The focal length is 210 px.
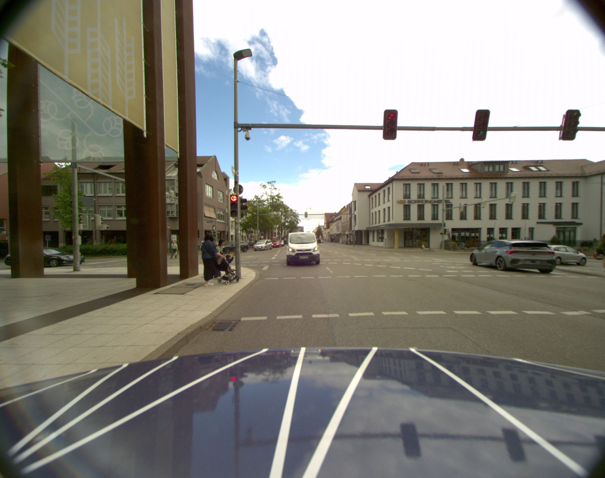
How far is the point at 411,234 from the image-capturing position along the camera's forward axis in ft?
116

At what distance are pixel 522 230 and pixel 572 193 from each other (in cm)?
930

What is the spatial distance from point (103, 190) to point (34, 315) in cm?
3757

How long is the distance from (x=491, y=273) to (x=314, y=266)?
834 cm

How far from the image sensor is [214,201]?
35.4 metres

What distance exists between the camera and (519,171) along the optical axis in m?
33.0

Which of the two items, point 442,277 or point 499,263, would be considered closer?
point 442,277

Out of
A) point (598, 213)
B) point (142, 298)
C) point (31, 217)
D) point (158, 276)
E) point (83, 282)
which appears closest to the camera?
point (142, 298)

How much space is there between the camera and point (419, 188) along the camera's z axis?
32338 mm

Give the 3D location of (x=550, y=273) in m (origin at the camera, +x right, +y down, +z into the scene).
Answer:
(10.75, 1.41, 9.24)

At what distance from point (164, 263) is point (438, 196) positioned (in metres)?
36.0

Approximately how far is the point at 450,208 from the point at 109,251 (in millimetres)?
43700

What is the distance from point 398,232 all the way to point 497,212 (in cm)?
1474

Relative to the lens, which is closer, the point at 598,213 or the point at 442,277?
the point at 442,277

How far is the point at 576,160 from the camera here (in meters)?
36.0

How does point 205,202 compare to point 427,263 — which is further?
point 205,202

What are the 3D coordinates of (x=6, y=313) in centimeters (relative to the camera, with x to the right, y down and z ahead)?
(-667, 161, 477)

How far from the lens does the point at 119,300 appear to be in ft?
18.4

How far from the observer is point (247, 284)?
778 cm

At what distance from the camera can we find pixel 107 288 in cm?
712

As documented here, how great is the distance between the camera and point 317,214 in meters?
38.2

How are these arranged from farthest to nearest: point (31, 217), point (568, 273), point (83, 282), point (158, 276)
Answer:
point (568, 273)
point (31, 217)
point (83, 282)
point (158, 276)

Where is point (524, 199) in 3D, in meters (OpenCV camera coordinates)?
(32.81, -6.20, 31.52)
